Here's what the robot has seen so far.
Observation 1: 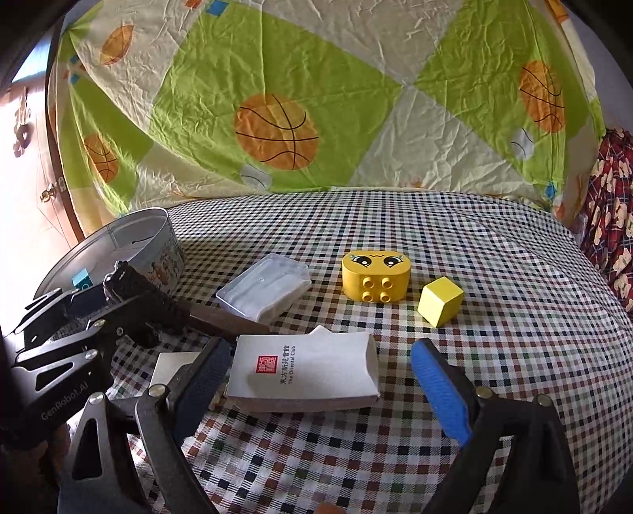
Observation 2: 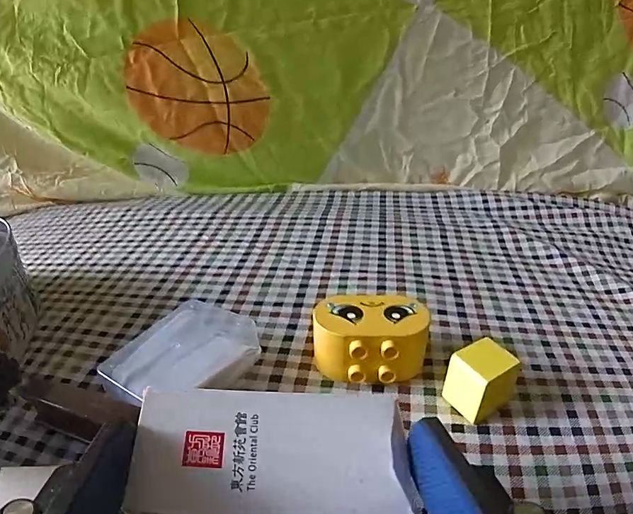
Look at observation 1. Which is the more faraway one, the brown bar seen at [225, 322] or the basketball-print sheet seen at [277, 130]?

the basketball-print sheet

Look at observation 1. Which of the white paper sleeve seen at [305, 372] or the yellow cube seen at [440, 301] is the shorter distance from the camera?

the white paper sleeve

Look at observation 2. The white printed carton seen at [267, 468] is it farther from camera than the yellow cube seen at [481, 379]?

no

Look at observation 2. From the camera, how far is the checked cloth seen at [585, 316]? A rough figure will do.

27 cm

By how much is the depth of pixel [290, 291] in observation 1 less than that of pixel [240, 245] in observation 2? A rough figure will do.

17 cm

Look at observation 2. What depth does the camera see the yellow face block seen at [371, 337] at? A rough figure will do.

21 cm

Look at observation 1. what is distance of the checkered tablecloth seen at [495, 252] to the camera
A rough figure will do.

26 cm

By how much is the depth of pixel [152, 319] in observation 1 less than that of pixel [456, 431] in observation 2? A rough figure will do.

6 cm

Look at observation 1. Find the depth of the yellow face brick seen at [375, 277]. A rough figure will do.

20 cm

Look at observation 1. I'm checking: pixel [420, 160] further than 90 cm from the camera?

no

